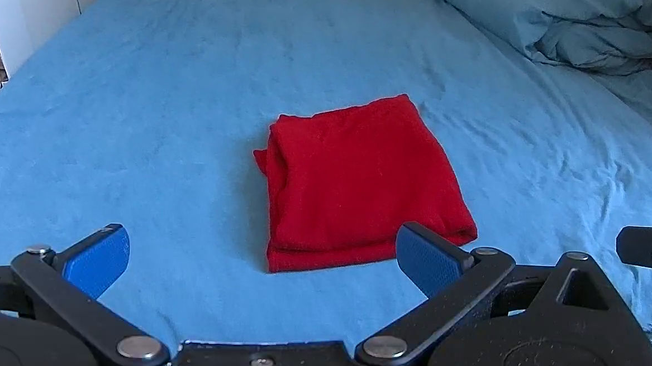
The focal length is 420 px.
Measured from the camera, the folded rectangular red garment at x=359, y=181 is 47.2 centimetres away.
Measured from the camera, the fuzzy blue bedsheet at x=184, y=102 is 70.0 centimetres away.
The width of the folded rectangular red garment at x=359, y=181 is 21.5 centimetres.
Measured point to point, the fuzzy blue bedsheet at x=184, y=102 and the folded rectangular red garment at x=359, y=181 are 35.5 centimetres apart.
